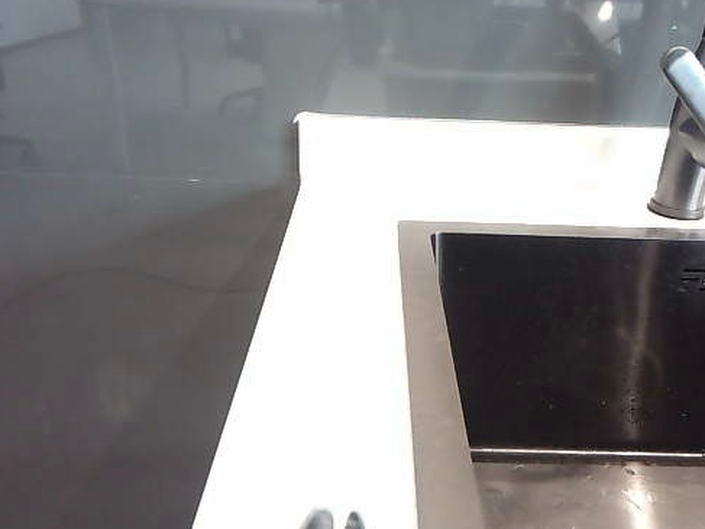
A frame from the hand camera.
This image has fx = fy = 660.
Camera distance of point <371, 361>? [cm] A rough figure will do. Spell it out.
=> thirty-three centimetres
Camera distance of point <361, 350>? [cm] A rough figure will do. Spell it out.
=> thirty-four centimetres
Camera distance of point <542, 10>? [cm] A rough figure will do. Spell it out.
=> fifty-seven centimetres
Camera distance of point <285, 126>? [cm] A rough figure will do. Spell it out.
=> sixty-one centimetres
Camera distance of point <534, 326>? [cm] A rough figure will do. Spell it out.
=> fifty-two centimetres
Camera distance of point <452, 96>? [cm] A rough figure will do. Spell it out.
=> sixty centimetres
From where this photo was taken, how far away is point <692, 97>? [cm] A rough figure will do. Spell it out.
=> forty-five centimetres
What is the direct line distance between point <285, 126> and point <542, 10>? [cm] A rough figure will do. Spell it out.
=> twenty-five centimetres
